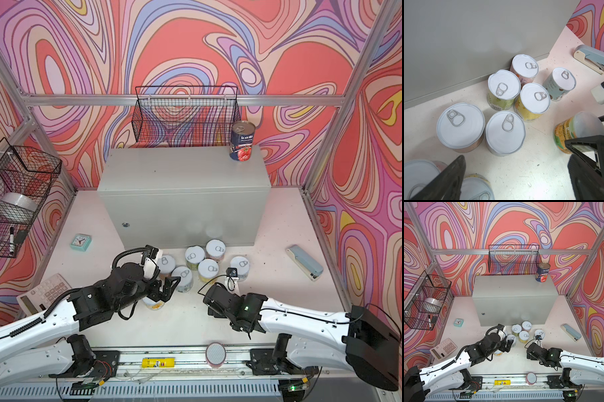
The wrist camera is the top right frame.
Query: What is the separation between the fingertips and the orange-labelled can at <579, 128>?
Result: Approx. 182 millimeters
